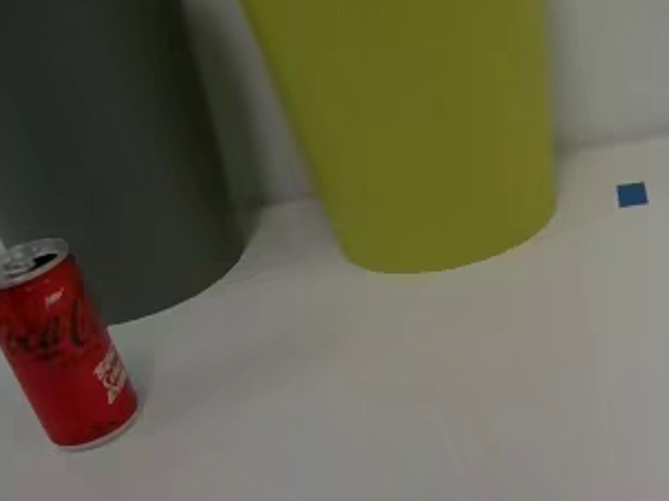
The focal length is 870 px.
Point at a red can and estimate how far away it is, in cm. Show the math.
Position in the image: (38, 305)
Edge pixels: (9, 249), (105, 440)
Size in the image = sqrt((105 - 9)**2 + (440 - 249)**2) = 214 px
Actual size ~ 11.3 cm
Distance from the camera = focal length * actual size / size in the image = 870 * 11.3 / 214 = 45.9 cm
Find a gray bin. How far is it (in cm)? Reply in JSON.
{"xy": [93, 104], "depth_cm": 52.4}
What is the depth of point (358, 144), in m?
0.517
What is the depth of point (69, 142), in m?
0.530
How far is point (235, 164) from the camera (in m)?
0.725
